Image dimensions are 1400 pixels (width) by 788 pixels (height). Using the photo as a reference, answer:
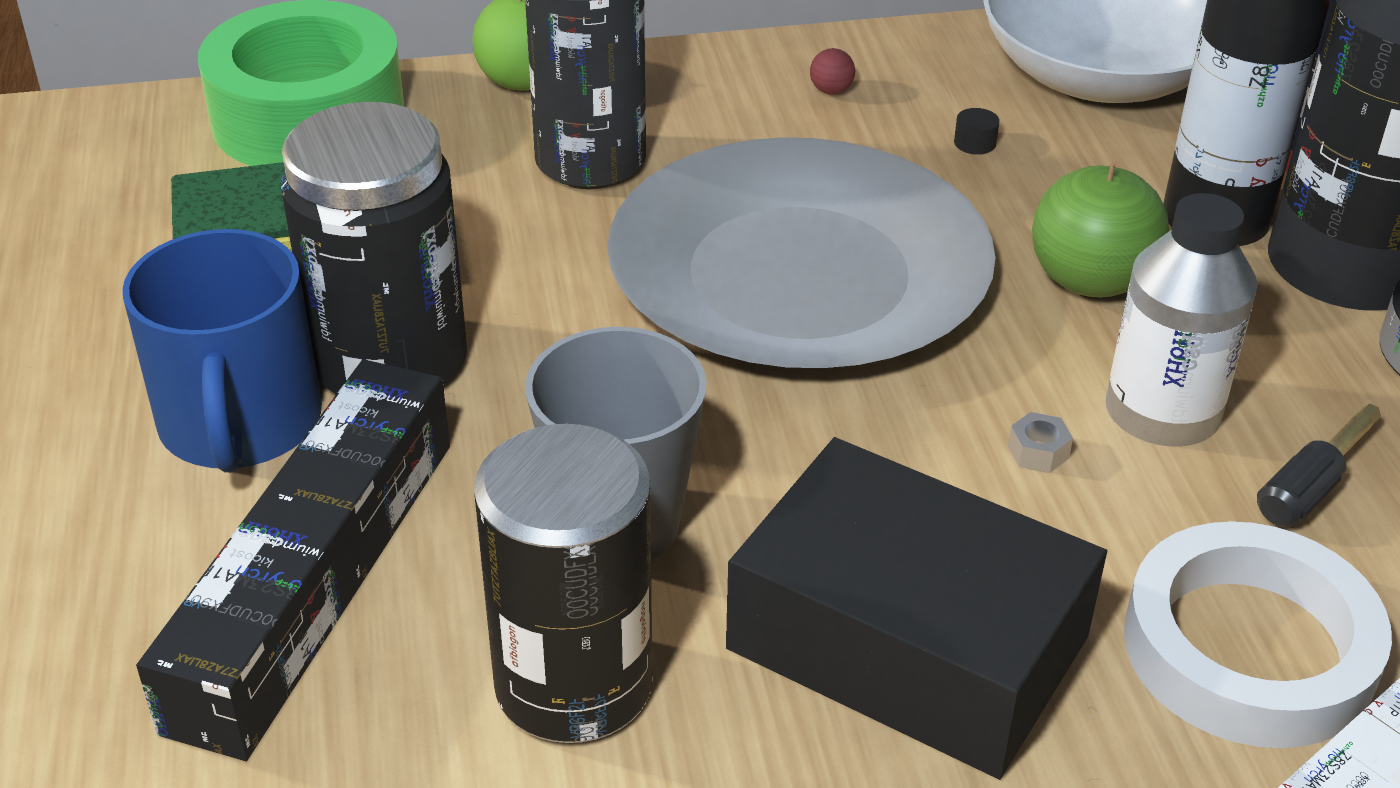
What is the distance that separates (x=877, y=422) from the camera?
884 mm

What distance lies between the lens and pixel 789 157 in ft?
3.376

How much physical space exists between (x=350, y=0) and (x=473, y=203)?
0.435 meters

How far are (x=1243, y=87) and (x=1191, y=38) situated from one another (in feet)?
0.706

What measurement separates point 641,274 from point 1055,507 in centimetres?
25.1

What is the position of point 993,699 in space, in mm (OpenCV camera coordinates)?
(113, 118, 696)

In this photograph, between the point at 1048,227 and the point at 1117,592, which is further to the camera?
the point at 1048,227

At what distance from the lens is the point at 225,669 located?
0.704 metres

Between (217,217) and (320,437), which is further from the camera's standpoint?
(217,217)

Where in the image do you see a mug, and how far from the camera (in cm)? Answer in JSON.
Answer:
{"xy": [228, 362], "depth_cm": 81.5}

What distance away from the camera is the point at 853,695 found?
2.437ft

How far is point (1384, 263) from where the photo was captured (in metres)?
0.934

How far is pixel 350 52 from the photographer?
3.576 feet

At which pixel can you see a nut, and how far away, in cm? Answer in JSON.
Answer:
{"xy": [1044, 433], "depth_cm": 87.1}

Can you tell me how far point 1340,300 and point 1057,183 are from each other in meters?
0.164

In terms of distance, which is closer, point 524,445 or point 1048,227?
point 524,445

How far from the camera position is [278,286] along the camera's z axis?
0.871 meters

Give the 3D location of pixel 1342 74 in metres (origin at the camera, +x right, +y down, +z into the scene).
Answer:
(0.317, -0.158, 0.890)

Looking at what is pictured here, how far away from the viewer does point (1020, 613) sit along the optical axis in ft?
2.350
